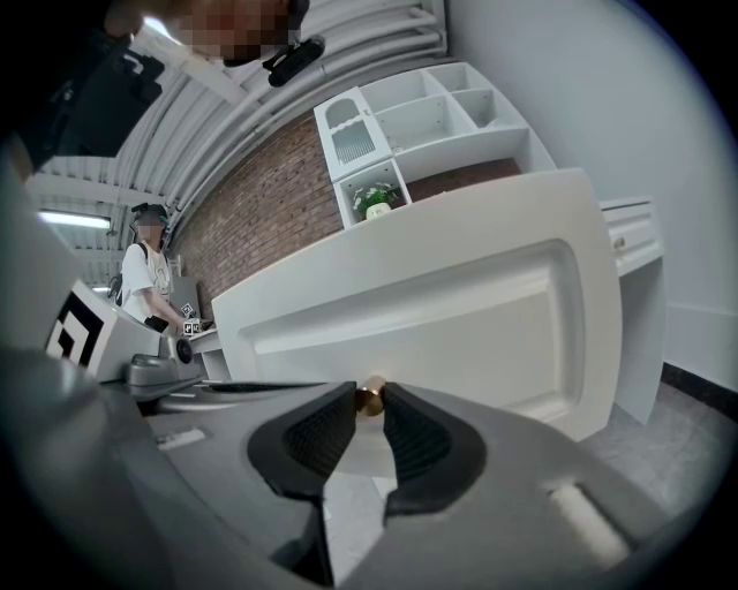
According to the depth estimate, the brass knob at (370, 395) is 3.8 inches from the camera.
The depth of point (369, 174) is 27.9 inches.
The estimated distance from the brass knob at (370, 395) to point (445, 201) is 5.2 inches.
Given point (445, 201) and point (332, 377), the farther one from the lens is point (332, 377).
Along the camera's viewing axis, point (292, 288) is 5.1 inches out.
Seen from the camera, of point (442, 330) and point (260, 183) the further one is point (260, 183).
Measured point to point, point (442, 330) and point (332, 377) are 3.4 inches apart.
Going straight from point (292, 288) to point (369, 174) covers 31.6 inches.
